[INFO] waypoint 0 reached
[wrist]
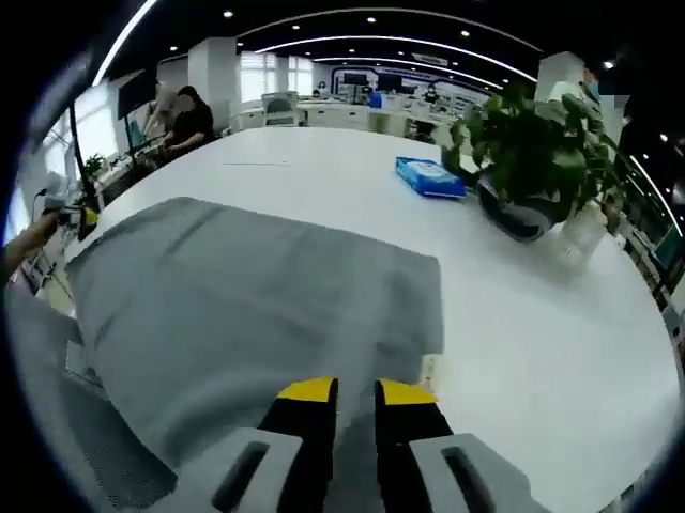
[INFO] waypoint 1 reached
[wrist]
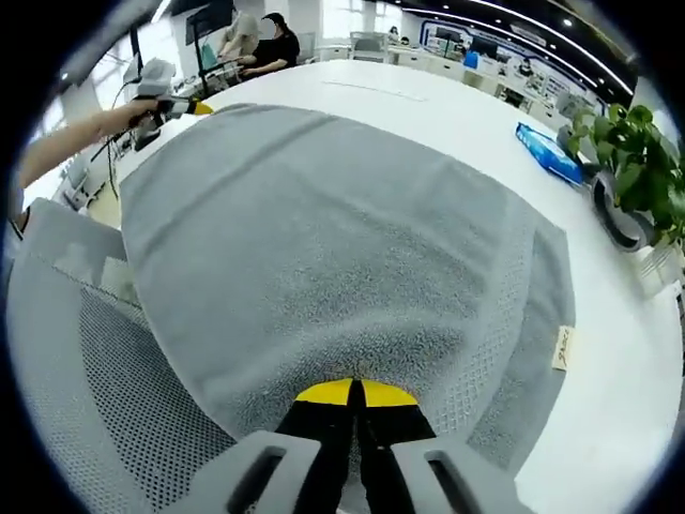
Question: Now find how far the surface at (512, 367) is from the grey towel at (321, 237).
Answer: 16.9 cm.

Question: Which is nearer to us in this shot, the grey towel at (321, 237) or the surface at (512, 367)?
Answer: The surface at (512, 367).

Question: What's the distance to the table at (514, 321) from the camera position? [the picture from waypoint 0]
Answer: 21.0 cm.

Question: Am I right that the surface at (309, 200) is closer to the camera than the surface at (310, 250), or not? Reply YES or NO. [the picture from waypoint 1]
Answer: NO.

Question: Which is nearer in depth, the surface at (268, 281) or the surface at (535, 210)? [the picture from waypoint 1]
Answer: The surface at (268, 281).

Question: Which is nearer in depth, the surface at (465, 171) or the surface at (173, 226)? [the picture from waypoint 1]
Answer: The surface at (173, 226).

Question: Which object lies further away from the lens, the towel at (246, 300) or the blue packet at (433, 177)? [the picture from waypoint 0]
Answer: The blue packet.

